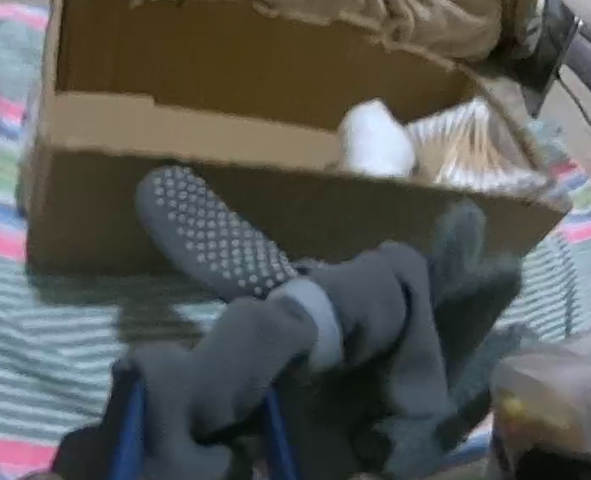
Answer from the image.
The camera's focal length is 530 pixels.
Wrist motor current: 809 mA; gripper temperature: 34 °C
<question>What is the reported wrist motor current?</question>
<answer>809 mA</answer>
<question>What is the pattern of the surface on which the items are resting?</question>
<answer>Multicoloured stripes</answer>
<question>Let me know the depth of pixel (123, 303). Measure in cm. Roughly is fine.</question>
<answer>Approximately 18 cm.</answer>
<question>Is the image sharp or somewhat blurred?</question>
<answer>Somewhat blurred</answer>
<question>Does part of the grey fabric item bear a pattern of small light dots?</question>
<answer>Yes, it does</answer>
